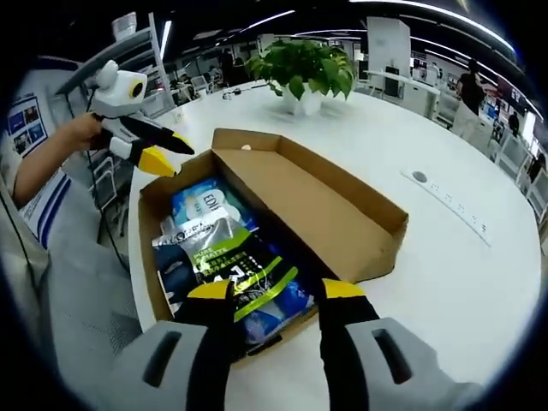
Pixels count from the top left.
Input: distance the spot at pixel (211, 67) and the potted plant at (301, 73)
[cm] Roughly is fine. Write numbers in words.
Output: Six hundred twenty-three centimetres
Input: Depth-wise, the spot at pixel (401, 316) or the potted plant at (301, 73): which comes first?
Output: The spot at pixel (401, 316)
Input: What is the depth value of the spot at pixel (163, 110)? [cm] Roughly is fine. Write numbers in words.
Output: One hundred sixty-three centimetres
